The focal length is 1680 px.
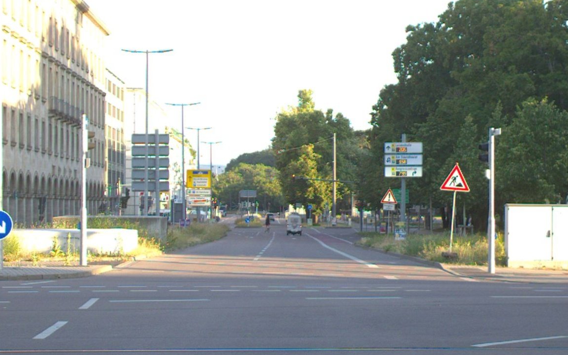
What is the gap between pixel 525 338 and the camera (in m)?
18.0

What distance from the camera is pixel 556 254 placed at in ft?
149

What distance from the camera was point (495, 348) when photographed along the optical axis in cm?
1659

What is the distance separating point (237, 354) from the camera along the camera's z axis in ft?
52.2

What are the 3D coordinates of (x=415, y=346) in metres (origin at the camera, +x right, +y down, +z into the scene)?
(1.32, 1.68, 16.77)

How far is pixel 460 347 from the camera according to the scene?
16457 mm

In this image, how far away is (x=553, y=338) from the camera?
1801 centimetres

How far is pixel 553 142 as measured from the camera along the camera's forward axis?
2298 inches

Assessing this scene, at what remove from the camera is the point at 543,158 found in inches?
2298

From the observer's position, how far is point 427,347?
1675 cm
